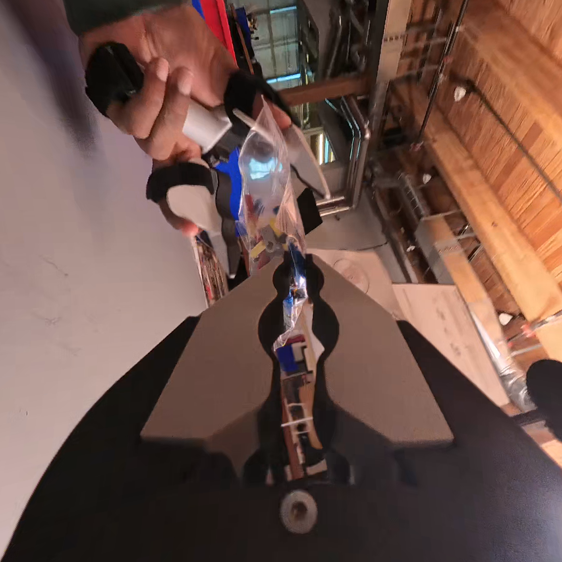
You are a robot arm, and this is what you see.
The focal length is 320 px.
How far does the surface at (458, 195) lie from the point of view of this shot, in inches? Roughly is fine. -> 141 inches.
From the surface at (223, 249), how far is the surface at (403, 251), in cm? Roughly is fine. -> 469 centimeters.
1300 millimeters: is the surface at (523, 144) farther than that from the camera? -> Yes.
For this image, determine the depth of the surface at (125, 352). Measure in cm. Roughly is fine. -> 24 centimeters.
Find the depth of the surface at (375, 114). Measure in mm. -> 4503 millimeters.
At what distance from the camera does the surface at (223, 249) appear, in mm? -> 267 millimeters.
